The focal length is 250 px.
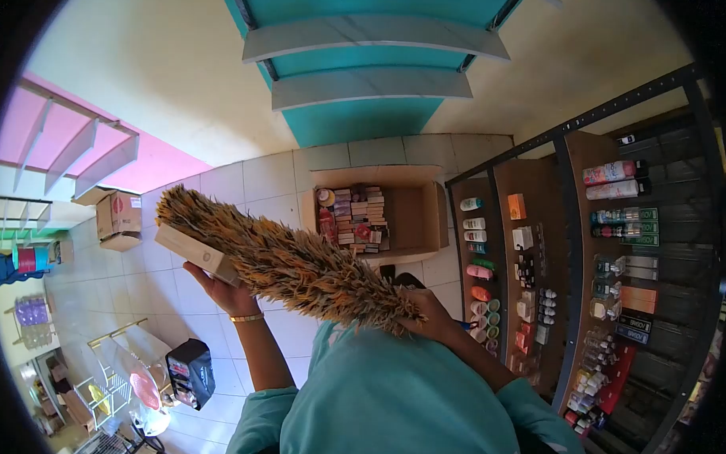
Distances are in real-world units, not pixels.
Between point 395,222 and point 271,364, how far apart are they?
1.00m

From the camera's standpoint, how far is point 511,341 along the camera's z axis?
0.79 m

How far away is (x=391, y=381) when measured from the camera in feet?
0.69

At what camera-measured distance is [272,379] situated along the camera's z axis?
1.073ft

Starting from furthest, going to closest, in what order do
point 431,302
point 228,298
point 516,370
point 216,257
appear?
point 516,370, point 431,302, point 228,298, point 216,257

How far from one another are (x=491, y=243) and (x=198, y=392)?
1811 mm

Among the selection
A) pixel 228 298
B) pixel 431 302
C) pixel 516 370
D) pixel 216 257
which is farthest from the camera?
pixel 516 370

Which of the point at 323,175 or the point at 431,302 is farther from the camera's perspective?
the point at 323,175

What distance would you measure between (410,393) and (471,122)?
1.37 m

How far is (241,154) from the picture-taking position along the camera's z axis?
111.1cm

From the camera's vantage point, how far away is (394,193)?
4.018ft

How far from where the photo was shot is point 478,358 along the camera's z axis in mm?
306

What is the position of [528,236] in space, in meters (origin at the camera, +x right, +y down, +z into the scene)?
(0.617, 0.028, 0.761)

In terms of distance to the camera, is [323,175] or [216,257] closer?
[216,257]

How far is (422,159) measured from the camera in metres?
1.27

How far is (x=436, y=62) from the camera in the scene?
60.8 cm

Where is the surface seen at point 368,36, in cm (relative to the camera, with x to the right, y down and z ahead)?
(1.2, -38.7, 38.3)

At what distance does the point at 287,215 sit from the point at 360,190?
0.41 m

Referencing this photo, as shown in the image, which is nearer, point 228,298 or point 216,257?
point 216,257

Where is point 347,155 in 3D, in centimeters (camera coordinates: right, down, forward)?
(-8.5, -38.7, 127.7)

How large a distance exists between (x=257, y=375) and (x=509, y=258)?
2.897 ft

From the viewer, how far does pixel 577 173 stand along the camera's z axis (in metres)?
0.42

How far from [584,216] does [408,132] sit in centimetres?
94.6
